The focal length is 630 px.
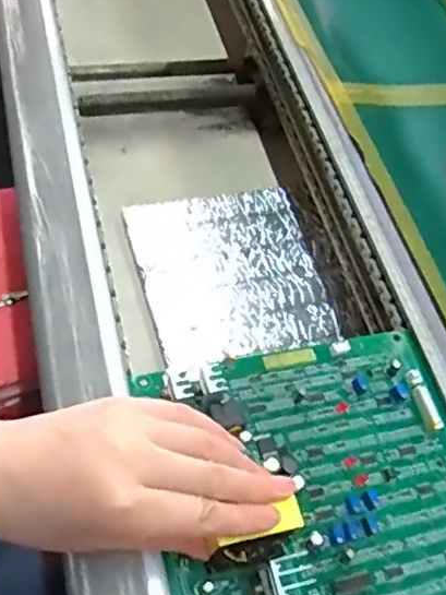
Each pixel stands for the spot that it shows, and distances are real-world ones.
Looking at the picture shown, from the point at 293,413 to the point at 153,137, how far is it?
14.18 inches

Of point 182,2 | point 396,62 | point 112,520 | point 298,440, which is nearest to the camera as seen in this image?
point 112,520

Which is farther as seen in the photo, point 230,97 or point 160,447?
point 230,97

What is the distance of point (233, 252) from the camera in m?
0.56

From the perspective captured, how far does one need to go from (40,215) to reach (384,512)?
28.1 centimetres

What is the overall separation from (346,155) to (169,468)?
31.3 cm

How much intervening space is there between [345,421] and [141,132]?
0.38 m

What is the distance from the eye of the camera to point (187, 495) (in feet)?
0.88

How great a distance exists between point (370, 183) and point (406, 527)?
245 mm

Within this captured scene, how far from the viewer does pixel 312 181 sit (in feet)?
1.74

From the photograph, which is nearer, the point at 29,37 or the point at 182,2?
the point at 29,37

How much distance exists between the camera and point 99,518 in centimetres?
25.3

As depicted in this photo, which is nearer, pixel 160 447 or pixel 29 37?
pixel 160 447

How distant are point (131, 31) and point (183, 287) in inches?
14.17

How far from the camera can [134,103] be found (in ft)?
1.99

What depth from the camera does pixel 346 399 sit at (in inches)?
15.37

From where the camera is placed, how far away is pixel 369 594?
331 mm

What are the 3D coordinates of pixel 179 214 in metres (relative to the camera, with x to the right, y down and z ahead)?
(-0.039, -0.074, 0.569)

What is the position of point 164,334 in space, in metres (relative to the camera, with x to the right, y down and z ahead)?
(-0.047, 0.030, 0.505)

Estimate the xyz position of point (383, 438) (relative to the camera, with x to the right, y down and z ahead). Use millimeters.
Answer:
(96, 84, 381)

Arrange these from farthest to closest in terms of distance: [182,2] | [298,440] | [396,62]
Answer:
1. [182,2]
2. [396,62]
3. [298,440]

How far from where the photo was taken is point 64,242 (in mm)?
406

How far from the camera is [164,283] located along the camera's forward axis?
53.5 cm
